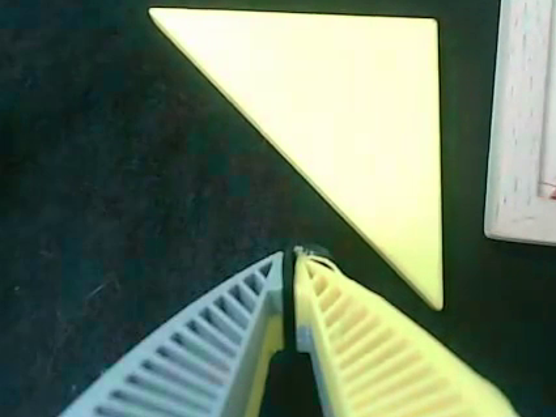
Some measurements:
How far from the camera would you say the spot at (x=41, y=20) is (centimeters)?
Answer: 14.6 centimeters
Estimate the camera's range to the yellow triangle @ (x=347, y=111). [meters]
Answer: 0.140 meters
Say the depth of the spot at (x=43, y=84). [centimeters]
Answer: 14.5 centimeters
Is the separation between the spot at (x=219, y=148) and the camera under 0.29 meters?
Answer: yes
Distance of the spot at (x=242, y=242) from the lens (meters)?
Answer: 0.139 meters
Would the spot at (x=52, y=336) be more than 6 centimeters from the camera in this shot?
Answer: yes
